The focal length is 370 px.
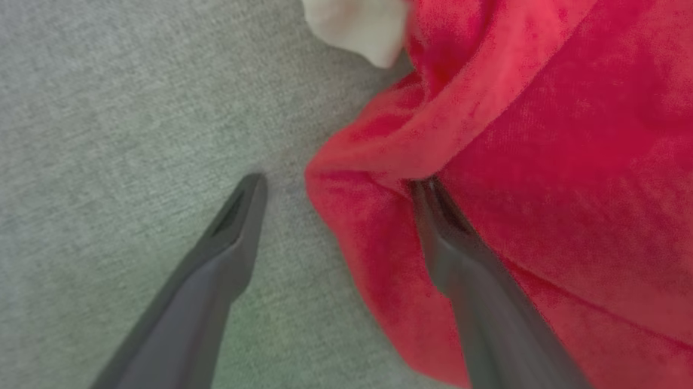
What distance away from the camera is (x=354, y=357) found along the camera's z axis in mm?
106

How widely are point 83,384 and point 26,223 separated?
0.051 metres

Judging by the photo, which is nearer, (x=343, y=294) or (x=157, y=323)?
(x=157, y=323)

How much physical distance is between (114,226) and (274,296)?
47 mm

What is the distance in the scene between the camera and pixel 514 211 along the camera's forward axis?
0.101m

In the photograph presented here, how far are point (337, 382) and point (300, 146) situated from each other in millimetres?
68

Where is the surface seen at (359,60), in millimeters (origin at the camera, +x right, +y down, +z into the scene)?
(3, -34, 89)

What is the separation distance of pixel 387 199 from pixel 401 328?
3.5 centimetres

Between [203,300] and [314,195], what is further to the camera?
[314,195]

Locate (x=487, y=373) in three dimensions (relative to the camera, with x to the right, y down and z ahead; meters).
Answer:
(0.024, 0.031, 0.067)

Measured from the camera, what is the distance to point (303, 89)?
0.089 metres

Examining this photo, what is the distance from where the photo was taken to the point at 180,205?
0.312 ft

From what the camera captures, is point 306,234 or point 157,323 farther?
point 306,234

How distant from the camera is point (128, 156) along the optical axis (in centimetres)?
9.2

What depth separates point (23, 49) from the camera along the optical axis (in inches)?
3.42

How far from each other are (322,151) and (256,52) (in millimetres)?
30

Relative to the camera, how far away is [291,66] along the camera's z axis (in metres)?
0.088

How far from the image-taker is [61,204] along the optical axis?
0.095 meters

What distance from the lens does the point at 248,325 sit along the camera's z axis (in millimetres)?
103

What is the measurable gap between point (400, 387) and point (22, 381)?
0.113 meters

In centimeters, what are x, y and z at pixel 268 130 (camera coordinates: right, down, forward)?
(-2.0, -1.6, 9.1)
